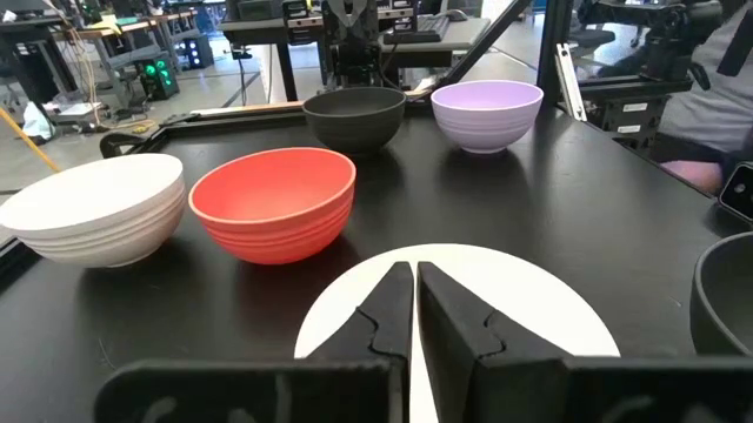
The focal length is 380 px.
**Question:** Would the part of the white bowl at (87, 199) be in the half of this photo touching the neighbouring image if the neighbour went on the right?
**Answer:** no

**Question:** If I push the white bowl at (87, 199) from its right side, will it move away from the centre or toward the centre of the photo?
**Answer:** away from the centre

